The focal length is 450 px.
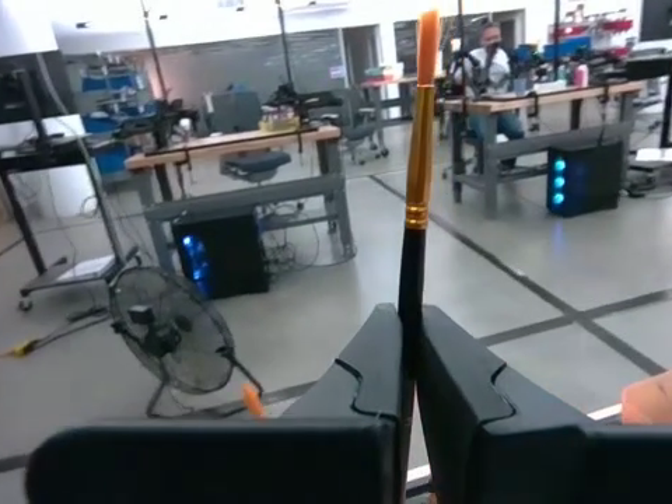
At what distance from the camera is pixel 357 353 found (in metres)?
0.079

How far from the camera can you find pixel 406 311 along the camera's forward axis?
0.097 m

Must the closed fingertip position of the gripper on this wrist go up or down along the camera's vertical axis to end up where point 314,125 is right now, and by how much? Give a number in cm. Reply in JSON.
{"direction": "up", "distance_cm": 84.0}

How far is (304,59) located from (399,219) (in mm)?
2142

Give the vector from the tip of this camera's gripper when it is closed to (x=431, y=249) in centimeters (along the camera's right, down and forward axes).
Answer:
(60.7, -3.3, 279.8)

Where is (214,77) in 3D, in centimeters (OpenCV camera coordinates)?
(-113.9, -165.1, 437.3)

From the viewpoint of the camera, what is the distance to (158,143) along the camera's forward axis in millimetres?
2923

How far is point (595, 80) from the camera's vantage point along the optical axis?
313.4 cm

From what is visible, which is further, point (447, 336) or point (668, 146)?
point (668, 146)

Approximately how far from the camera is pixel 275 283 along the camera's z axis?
2.832 meters

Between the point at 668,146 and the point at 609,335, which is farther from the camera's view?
the point at 668,146

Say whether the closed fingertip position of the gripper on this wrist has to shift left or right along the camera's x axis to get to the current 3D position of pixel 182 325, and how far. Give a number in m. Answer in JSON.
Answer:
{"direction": "left", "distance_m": 0.564}

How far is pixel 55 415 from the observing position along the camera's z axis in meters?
1.891

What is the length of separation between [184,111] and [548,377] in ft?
9.253

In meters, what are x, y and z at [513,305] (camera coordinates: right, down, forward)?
(0.850, 0.259, 2.120)

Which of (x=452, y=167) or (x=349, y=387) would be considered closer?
(x=349, y=387)

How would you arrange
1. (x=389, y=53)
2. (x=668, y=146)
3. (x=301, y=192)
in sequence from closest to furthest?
1. (x=301, y=192)
2. (x=668, y=146)
3. (x=389, y=53)

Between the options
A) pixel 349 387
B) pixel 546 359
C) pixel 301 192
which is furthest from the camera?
pixel 301 192

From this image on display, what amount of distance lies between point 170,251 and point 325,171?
43.50 inches

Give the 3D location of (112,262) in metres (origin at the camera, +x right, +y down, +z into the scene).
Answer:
(-1.490, 0.071, 3.124)

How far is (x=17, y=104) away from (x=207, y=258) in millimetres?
1315

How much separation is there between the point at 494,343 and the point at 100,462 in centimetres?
198.3

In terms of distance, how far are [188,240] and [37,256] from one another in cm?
130.5

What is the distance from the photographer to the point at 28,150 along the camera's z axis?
263.2 centimetres

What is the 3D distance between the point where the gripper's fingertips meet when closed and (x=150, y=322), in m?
1.676

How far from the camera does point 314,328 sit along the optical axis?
2.237 meters

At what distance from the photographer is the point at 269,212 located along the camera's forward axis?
318.3 centimetres
